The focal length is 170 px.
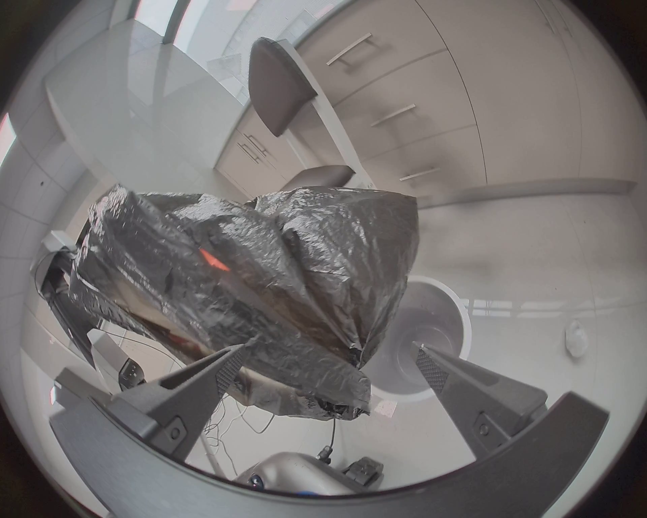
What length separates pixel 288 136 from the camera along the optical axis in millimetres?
561

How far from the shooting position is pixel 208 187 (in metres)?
0.912

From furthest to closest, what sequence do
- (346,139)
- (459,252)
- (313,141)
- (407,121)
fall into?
(313,141) → (459,252) → (407,121) → (346,139)

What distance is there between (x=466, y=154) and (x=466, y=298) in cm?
44.3

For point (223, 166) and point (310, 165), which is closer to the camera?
point (310, 165)

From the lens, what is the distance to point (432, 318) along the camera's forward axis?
402 mm

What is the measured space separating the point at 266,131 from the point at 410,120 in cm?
55.9

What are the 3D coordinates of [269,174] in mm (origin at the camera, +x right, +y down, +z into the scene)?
(-285, -443, 844)

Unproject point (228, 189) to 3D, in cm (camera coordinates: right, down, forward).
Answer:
(-61.4, -45.5, 100.6)

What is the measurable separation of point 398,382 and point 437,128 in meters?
0.709

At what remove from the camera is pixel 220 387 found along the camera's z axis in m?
0.061

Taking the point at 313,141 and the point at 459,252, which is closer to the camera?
the point at 459,252

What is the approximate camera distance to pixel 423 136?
0.425 m

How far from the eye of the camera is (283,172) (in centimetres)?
79.4

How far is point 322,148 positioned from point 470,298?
28.55 inches

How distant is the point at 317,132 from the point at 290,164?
0.224m

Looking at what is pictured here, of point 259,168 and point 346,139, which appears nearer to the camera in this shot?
point 346,139

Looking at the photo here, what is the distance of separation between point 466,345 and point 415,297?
0.167 metres

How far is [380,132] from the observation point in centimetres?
47.6

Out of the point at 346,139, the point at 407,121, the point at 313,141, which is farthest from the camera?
the point at 313,141

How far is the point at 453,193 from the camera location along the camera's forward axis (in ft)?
1.913

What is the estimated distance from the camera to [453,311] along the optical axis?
0.881ft

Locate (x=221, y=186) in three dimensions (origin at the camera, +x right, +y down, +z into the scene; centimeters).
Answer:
(-65.2, -46.0, 97.1)
